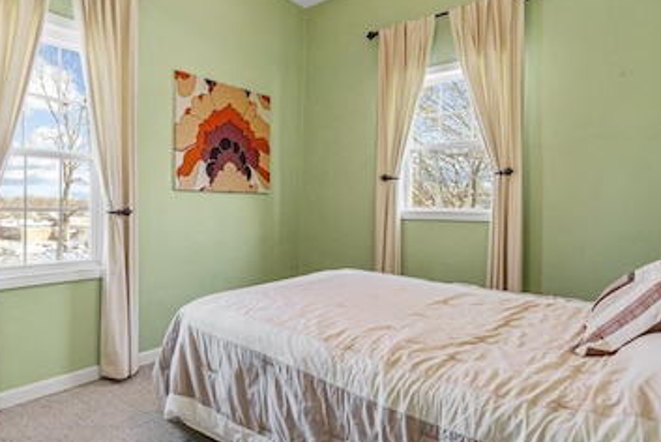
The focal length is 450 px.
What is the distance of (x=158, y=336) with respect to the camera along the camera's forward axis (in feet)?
10.1

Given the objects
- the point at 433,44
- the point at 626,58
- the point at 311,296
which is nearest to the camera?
the point at 311,296

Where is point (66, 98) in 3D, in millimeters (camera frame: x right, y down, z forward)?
(-1659, -769, 2510)

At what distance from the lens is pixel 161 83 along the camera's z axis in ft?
9.95

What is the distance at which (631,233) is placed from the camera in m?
3.11

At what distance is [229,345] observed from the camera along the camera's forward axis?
183cm

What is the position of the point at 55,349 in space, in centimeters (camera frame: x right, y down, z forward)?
(-168, 78, 241)

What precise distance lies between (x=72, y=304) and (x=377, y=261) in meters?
2.36

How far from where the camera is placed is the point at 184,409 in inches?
75.9

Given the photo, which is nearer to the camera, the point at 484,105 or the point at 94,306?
the point at 94,306

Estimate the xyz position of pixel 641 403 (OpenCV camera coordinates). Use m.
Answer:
(0.72, 0.44, 1.25)

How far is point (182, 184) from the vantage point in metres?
3.20

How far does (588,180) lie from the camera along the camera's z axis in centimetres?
321

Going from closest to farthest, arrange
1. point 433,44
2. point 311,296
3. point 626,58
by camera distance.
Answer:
point 311,296, point 626,58, point 433,44

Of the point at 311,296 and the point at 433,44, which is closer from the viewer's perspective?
the point at 311,296

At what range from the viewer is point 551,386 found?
1.37 metres

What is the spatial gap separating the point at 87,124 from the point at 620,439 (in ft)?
9.38

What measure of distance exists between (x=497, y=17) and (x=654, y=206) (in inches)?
60.8

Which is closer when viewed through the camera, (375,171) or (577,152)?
(577,152)

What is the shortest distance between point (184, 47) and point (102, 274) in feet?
5.84

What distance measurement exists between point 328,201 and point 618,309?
8.79ft

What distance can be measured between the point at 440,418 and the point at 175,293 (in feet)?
7.75

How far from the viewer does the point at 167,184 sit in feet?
10.2
